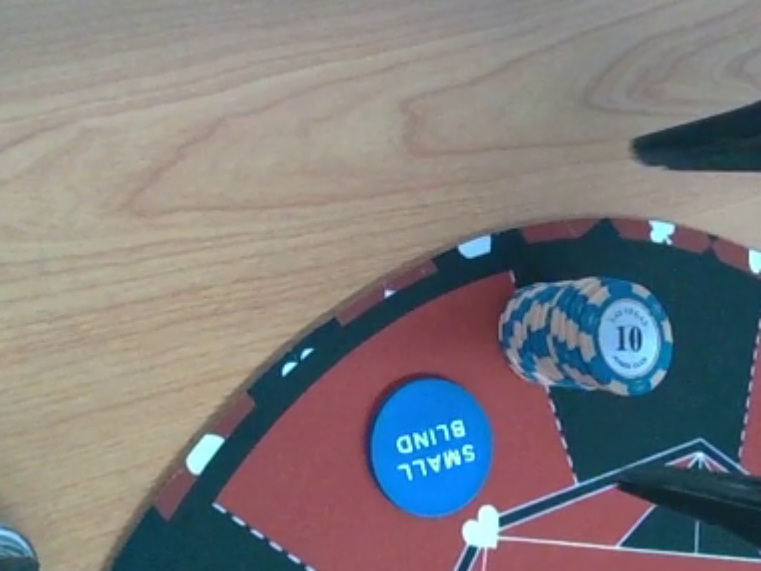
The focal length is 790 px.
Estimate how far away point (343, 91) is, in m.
0.29
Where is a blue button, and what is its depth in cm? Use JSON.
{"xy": [433, 435], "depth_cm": 28.1}
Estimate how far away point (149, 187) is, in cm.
25.7
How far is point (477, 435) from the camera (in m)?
0.29
